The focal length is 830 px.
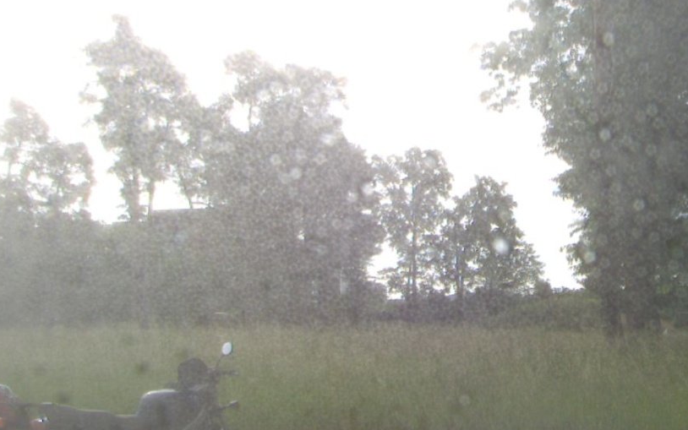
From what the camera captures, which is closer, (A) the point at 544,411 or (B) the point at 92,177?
(A) the point at 544,411

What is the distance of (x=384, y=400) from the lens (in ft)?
27.0

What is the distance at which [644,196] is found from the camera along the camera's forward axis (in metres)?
21.0

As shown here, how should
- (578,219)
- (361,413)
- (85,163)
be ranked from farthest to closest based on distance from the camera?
(85,163)
(578,219)
(361,413)

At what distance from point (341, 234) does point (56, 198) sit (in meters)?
31.4

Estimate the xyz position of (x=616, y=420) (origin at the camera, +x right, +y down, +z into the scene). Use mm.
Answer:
(2295, 1648, 6653)

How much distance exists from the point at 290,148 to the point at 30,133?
3827 centimetres

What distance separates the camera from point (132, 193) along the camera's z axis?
60.3 metres

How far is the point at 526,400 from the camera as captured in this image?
7673 mm

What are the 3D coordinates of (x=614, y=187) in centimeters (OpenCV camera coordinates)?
(818, -83, 2463)

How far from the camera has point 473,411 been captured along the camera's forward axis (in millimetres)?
7758

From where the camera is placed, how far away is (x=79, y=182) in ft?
254

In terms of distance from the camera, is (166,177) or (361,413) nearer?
(361,413)

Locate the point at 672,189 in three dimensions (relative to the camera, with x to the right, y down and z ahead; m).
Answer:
(8.48, -0.66, 20.83)

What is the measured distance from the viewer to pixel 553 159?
105 ft

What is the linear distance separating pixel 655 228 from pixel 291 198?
1756 inches

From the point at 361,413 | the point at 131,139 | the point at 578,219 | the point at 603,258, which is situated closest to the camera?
the point at 361,413

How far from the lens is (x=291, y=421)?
26.6 ft

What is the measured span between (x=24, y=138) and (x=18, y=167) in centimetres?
346

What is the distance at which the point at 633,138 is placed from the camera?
20.5 metres

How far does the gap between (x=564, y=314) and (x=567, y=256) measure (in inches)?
1890

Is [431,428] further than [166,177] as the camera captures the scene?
No

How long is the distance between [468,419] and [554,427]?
850 millimetres
